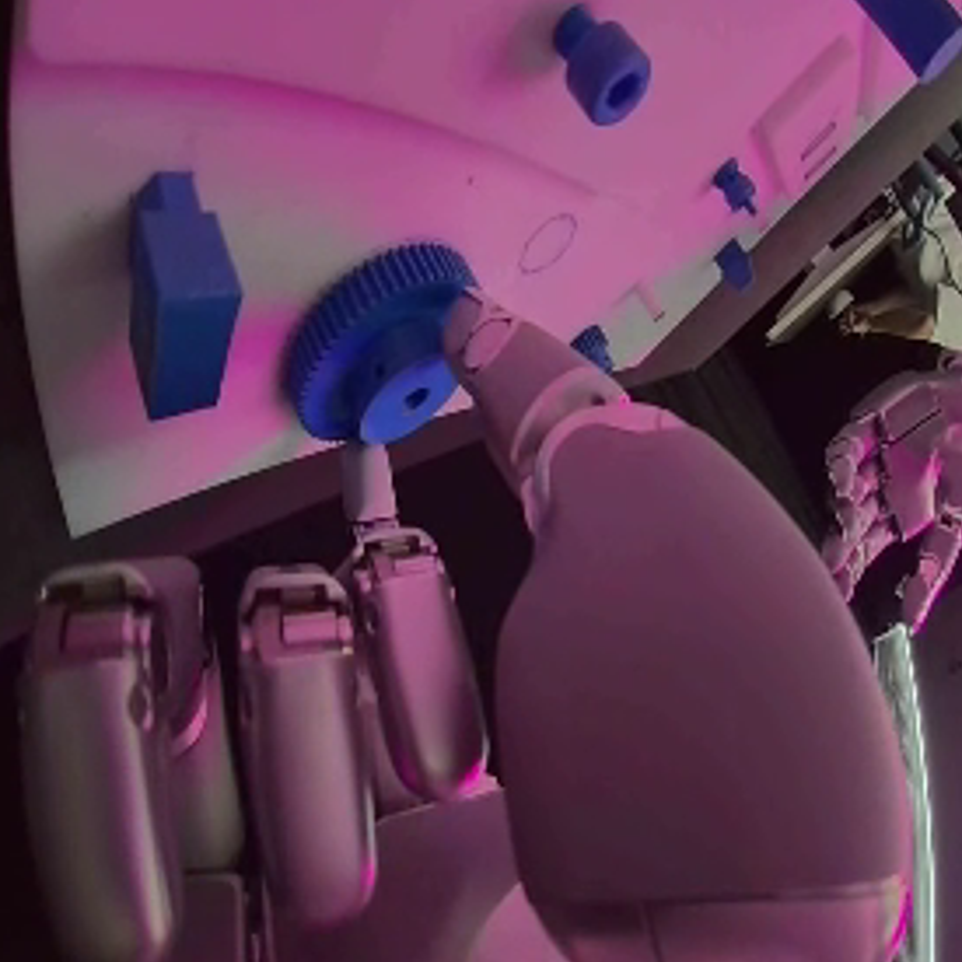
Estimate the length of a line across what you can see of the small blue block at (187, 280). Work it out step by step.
True span ≈ 3.1 cm
Opposite edges: (187, 176), (187, 411)
Span in the image = 411 - 176 = 235 px
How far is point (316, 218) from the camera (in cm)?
8.4
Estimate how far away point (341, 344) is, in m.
0.104
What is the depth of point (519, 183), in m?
0.113
